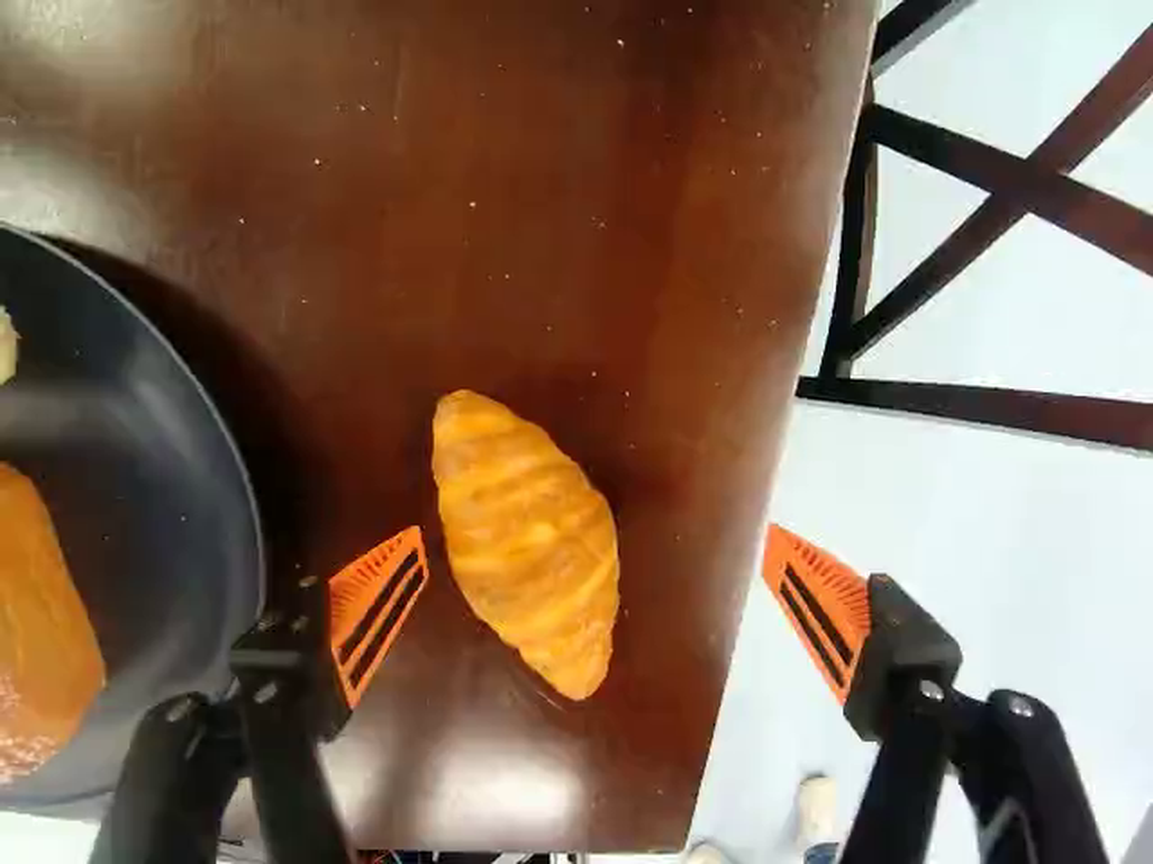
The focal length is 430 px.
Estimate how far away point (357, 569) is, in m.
0.15
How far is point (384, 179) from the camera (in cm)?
17.3
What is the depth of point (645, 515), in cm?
21.0
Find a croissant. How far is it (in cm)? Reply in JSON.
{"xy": [530, 531], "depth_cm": 16.0}
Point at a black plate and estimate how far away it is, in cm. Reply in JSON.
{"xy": [127, 449], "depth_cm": 17.4}
